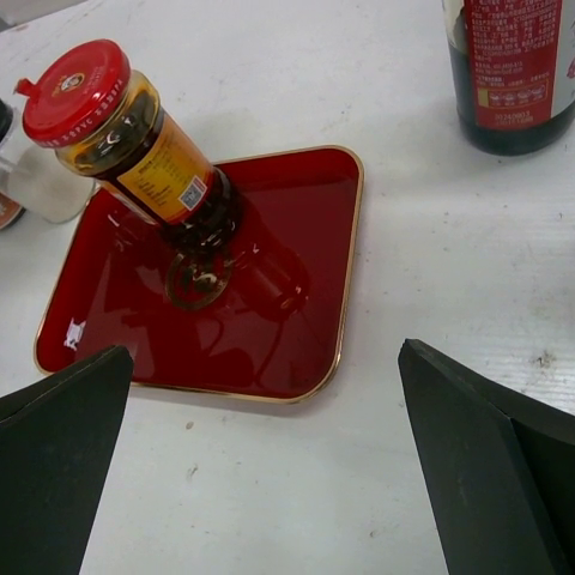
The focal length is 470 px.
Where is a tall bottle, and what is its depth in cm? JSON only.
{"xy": [519, 50], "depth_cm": 20.9}
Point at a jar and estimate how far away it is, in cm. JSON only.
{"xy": [92, 108], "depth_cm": 22.3}
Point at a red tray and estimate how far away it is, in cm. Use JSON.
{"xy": [244, 324], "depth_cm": 30.0}
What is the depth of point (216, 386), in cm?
29.0
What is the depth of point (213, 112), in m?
0.40
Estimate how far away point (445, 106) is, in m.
0.31
